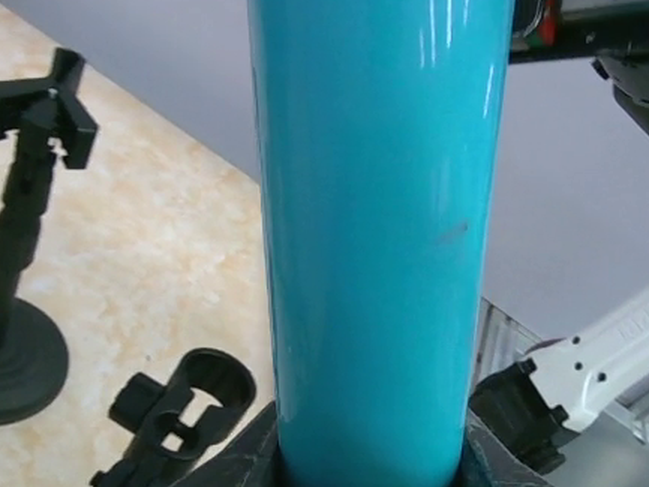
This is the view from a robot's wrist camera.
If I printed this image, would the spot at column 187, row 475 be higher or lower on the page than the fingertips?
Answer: In the image, the spot at column 187, row 475 appears lower than the fingertips.
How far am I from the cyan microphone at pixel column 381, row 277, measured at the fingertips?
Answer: I'd put it at 0.068 m.
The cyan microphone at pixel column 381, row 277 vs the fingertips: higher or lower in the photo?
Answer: In the photo, the cyan microphone at pixel column 381, row 277 appears higher than the fingertips.
